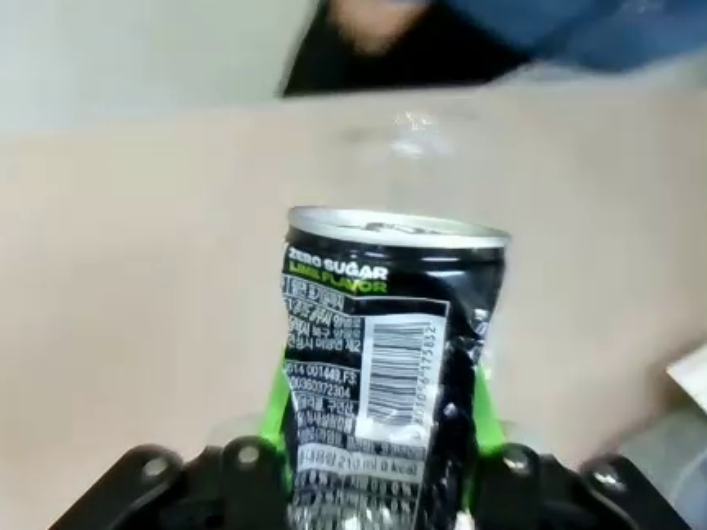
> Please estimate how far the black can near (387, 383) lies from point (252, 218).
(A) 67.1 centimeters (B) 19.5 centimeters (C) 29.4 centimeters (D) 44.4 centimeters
C
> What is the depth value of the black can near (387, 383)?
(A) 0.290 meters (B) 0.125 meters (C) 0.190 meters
B
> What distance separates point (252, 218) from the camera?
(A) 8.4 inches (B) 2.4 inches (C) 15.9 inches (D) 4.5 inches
C
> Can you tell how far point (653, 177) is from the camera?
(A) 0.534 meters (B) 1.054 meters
A
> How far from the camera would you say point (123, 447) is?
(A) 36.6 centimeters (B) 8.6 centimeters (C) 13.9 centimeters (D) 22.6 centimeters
A
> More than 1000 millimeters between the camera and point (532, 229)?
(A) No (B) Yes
A
